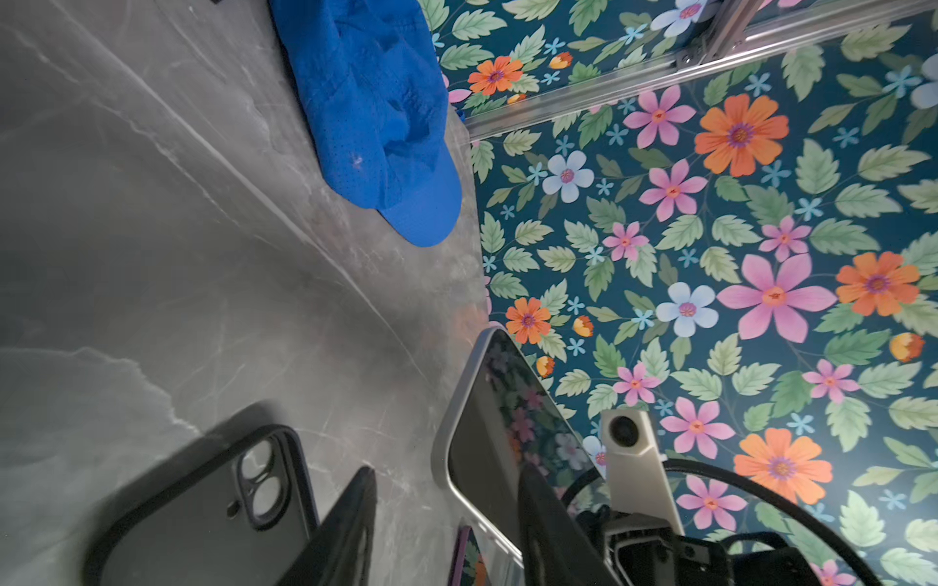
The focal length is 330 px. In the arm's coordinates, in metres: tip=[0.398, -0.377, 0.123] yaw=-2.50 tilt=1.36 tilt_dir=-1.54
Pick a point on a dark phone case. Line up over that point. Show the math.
Dark phone case: pixel (177, 542)
Going straight down, the gripper lands at: (200, 485)
Gap right in the picture ≈ 0.000 m
Gap up in the picture ≈ -0.018 m
Picture right, in the arm's axes = (cos(yaw), sin(yaw)) = (cos(-2.50), sin(-2.50)) = (-0.801, -0.598)
Picture up, in the arm's axes = (-sin(yaw), cos(yaw)) = (0.598, -0.801)
Move = gap right × picture right + gap up × picture up = 0.000 × (-0.801, -0.598) + (-0.018) × (0.598, -0.801) = (-0.011, 0.014) m
New position = tip + move = (0.398, -0.377) + (-0.011, 0.014) = (0.387, -0.363) m
Length of the move = √((-0.011)² + 0.014²) = 0.018 m
Already lined up (within 0.02 m)? 0.018 < 0.02, so yes
